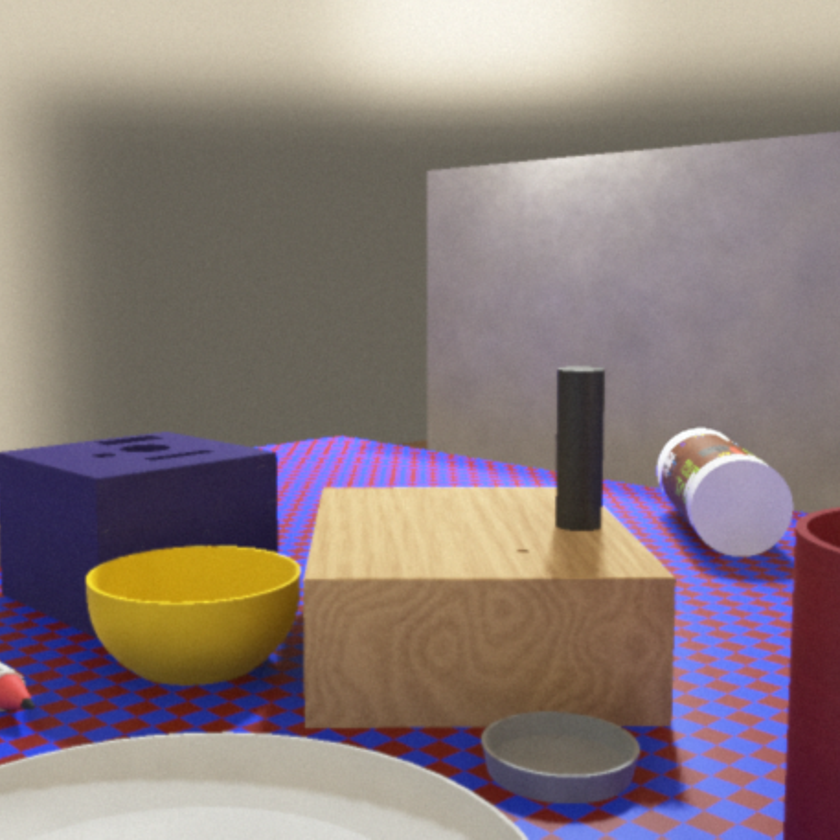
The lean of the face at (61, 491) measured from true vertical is 0 deg.
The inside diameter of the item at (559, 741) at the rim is 5.0 cm.
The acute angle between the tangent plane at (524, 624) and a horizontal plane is 90 deg.
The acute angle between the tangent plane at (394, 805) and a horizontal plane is 26 deg.
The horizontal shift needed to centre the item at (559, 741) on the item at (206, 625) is 17.4 cm.
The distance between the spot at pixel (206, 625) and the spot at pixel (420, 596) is 8.8 cm.
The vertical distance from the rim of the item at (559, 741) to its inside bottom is 0.7 cm.
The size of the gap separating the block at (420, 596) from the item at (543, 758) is 1.0 cm.
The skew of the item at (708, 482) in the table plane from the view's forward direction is 3 deg.
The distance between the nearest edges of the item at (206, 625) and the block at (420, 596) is 0.5 cm.
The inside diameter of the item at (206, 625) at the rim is 8.7 cm.
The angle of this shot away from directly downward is 82 deg.
